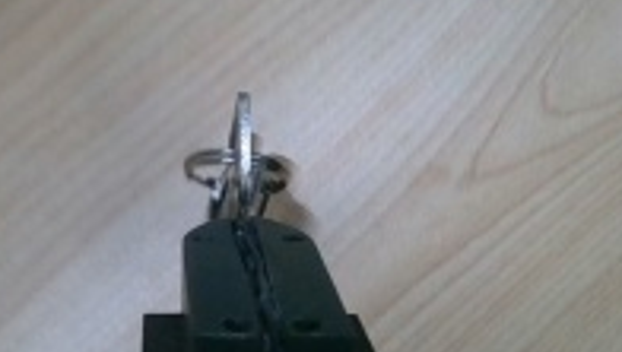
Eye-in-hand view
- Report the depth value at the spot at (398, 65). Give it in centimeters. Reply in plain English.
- The depth of the spot at (398, 65) is 20.4 centimeters.
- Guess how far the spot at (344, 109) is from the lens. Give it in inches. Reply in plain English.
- From where the picture was taken, the spot at (344, 109) is about 7.8 inches away.
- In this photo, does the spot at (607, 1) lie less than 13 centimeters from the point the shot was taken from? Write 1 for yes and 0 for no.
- 0
